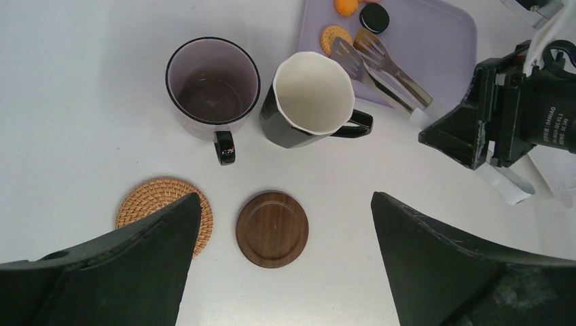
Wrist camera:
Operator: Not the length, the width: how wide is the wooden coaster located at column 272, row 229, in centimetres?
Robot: 9.0
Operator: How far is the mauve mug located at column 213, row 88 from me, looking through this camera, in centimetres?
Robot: 35.7
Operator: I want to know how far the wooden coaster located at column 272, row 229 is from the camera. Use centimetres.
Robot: 35.3
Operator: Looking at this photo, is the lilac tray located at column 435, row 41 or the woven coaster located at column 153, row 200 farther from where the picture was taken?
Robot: lilac tray
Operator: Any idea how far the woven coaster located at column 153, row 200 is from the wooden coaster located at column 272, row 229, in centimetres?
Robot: 13.9
